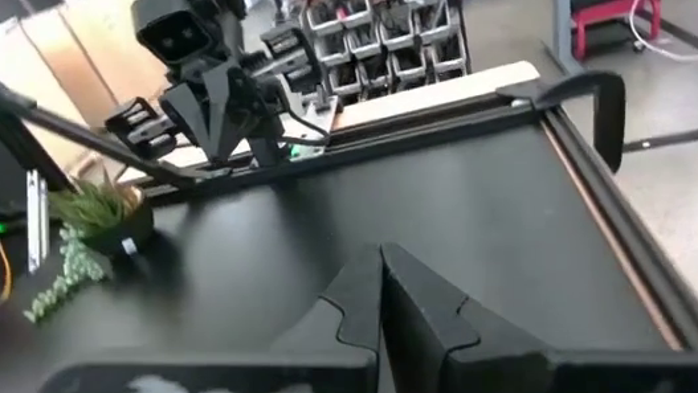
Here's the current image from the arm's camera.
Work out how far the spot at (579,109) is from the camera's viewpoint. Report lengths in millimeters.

515mm

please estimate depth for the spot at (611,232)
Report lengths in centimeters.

35.9cm

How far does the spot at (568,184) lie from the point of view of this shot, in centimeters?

42.4cm

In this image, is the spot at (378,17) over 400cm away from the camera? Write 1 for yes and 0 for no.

0

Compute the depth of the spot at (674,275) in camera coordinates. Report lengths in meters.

0.299m

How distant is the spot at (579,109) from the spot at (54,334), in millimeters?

665mm

